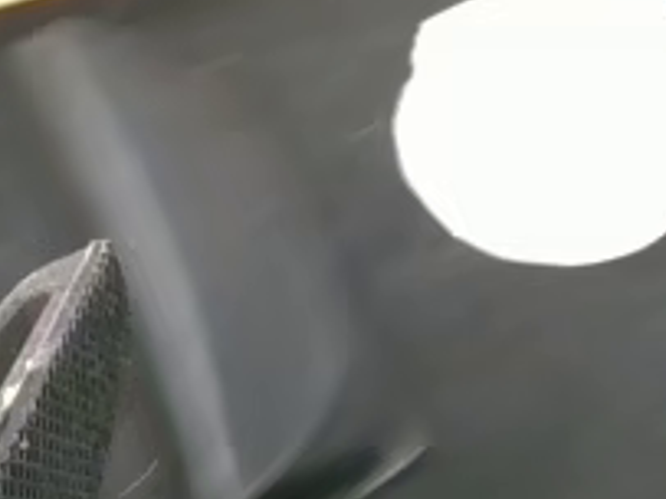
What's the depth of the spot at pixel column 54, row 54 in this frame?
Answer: The camera is 13.7 in from the spot at pixel column 54, row 54.
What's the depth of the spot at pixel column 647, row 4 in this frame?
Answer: The camera is 14.7 in from the spot at pixel column 647, row 4.
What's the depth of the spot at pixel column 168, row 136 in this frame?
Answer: The camera is 13.0 in from the spot at pixel column 168, row 136.
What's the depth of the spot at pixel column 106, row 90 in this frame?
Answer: The camera is 13.2 in from the spot at pixel column 106, row 90.
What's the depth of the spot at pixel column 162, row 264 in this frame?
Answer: The camera is 11.9 in from the spot at pixel column 162, row 264.
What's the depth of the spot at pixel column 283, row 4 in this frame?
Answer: The camera is 15.8 in from the spot at pixel column 283, row 4.
